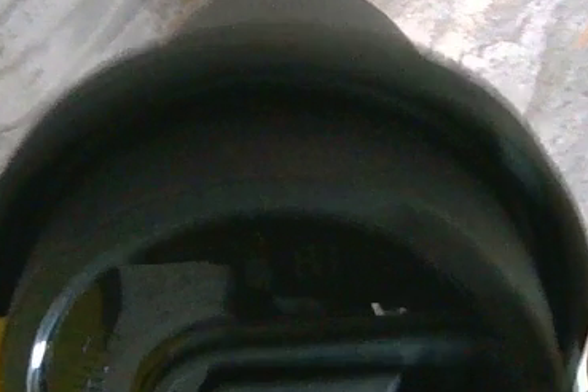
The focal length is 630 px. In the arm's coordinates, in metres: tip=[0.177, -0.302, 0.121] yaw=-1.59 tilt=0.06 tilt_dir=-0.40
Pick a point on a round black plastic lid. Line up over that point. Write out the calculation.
Round black plastic lid: pixel (266, 144)
Going straight down, the gripper lands at: (314, 347)
Error right in the picture ≈ -0.005 m
Error up in the picture ≈ 0.038 m
Picture right, in the arm's axes = (cos(yaw), sin(yaw)) = (cos(-1.59), sin(-1.59)) = (-0.019, -1.000)
Picture up, in the arm's axes = (-sin(yaw), cos(yaw)) = (1.000, -0.019)
Move = error right · picture right + error up · picture up = -0.005 · (-0.019, -1.000) + 0.038 · (1.000, -0.019) = (0.038, 0.004) m
Goal = tip + move = (0.177, -0.302) + (0.038, 0.004) = (0.215, -0.298) m
Distance to move = √(0.038² + 0.004²) = 0.038 m
Lined up before moving (within 0.02 m)? 0.038 ≥ 0.02, so no
